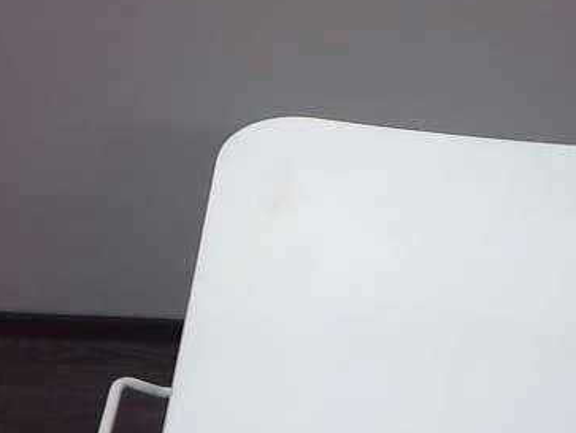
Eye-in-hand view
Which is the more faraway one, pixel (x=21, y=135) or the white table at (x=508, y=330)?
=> pixel (x=21, y=135)
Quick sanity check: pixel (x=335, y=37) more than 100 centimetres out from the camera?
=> no
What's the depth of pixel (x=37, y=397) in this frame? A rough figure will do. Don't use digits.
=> one hundred twelve centimetres
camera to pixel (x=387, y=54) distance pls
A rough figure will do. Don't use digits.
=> eighty-one centimetres
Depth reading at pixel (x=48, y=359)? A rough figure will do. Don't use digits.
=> one hundred eighteen centimetres
